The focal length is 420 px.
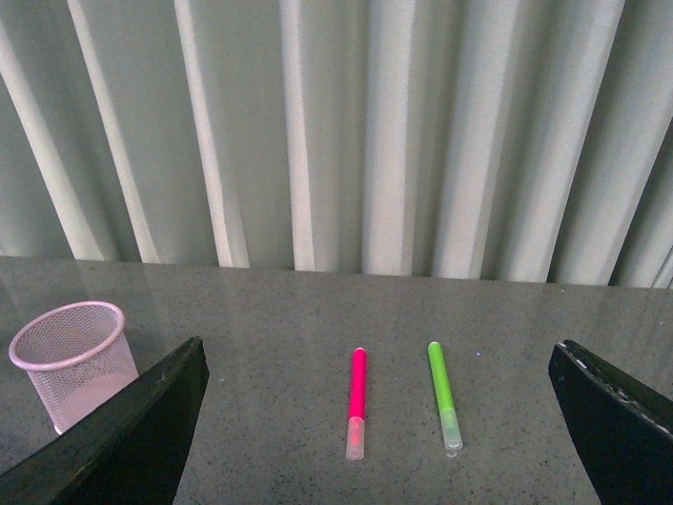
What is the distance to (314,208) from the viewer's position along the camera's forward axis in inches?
24.15

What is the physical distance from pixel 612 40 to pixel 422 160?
0.248m

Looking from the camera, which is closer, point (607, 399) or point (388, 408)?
point (607, 399)

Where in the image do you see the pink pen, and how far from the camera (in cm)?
(358, 402), 41.9 cm

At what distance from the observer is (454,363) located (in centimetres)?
47.8

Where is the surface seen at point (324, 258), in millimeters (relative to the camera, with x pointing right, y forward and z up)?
(-20, 670, -1)

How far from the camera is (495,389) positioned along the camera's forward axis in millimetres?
442

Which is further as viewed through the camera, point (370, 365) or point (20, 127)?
point (20, 127)

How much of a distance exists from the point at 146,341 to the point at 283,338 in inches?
6.68

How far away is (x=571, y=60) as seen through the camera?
486mm

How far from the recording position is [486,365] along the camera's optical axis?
475 mm

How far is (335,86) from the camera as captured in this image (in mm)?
546

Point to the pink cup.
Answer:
[72, 358]

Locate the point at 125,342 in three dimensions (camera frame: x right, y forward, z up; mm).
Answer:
(-192, 378, -77)

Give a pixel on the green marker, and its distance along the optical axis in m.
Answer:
(443, 394), 0.426 m

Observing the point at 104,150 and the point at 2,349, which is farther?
the point at 104,150

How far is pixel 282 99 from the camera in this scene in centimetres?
56.8

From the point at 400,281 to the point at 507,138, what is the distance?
25.3cm

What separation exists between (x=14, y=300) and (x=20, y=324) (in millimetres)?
72

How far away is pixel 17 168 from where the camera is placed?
2.116 feet
